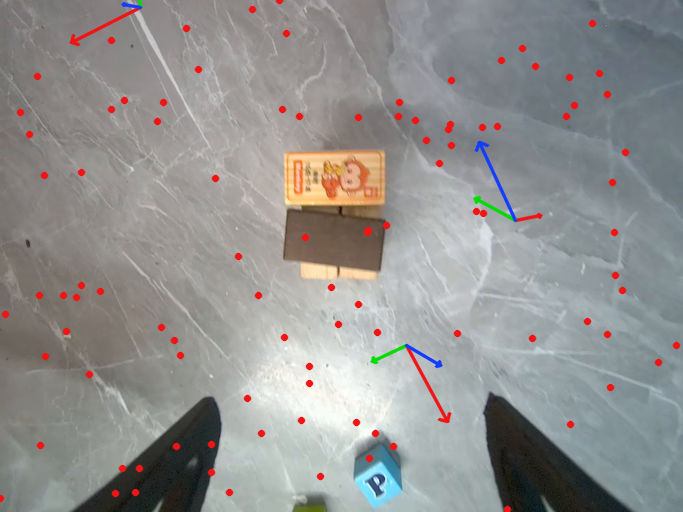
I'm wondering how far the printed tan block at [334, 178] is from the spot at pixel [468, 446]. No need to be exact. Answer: The distance is about 9 inches.
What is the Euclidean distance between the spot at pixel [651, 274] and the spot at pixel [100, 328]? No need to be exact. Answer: Looks like 18 inches.
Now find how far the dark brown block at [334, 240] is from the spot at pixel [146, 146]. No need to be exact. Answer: I get 7 inches.
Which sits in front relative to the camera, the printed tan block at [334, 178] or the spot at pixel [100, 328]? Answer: The printed tan block at [334, 178] is closest.
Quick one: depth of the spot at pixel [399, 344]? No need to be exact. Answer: Estimated at 9 inches.
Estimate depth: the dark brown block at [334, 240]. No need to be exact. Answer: I'd estimate 7 inches.
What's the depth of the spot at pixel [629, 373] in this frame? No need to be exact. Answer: Depth: 8 inches.
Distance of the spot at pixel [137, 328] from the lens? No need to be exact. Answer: Somewhere near 10 inches.
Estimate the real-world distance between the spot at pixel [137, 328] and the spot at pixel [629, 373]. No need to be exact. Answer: Close to 16 inches.
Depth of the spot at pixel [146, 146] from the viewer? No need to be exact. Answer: 10 inches from the camera.
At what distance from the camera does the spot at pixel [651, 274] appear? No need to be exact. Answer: Close to 8 inches.
